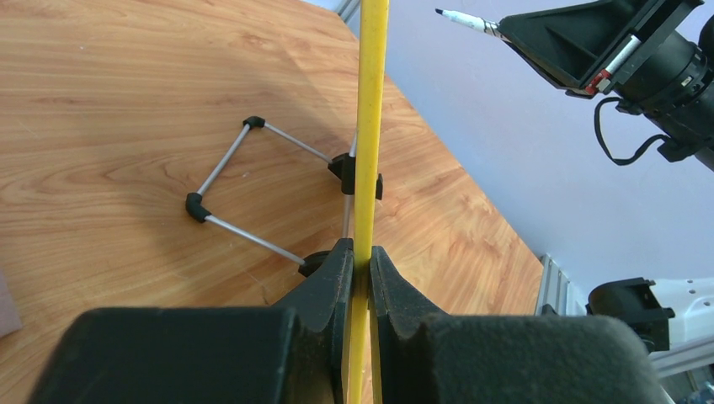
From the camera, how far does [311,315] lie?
2.97 inches

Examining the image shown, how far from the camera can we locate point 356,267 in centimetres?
12.1

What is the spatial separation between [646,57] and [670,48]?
0.087 feet

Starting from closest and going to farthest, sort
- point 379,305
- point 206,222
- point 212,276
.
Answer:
point 379,305 → point 212,276 → point 206,222

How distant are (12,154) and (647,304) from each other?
608 millimetres

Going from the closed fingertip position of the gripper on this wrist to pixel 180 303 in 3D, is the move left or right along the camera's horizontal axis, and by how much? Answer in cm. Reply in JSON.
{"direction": "left", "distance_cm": 11.4}

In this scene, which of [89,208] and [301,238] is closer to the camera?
[89,208]

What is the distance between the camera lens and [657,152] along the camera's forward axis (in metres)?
0.64

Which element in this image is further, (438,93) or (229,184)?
(438,93)

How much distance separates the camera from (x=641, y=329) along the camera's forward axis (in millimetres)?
418

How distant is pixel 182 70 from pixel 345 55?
1.281 feet

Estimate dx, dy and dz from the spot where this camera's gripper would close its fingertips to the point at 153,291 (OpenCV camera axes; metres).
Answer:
(-0.128, 0.034, 0.071)

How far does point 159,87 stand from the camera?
1.065 ft

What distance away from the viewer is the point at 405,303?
84 mm

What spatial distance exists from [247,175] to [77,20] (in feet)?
0.63

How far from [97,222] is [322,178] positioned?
0.730 ft

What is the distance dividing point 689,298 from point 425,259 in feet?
1.00

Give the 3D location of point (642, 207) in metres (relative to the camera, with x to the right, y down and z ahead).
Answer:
(0.522, 0.003, 0.673)

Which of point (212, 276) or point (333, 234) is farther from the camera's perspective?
point (333, 234)

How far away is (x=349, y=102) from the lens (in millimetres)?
573

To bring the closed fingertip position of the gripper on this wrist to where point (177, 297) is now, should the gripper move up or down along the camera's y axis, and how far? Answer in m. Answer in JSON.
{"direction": "down", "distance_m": 0.040}

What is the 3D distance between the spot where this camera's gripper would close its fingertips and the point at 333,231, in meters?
0.22

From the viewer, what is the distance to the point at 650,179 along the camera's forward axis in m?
0.66

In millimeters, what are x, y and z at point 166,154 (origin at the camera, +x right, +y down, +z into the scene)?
(-156, -41, 286)

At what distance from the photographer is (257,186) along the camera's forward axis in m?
0.33

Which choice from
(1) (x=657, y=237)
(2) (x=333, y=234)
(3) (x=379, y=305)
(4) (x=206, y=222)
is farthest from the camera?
(1) (x=657, y=237)

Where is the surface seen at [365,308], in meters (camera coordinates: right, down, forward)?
(0.001, 0.035, 0.124)
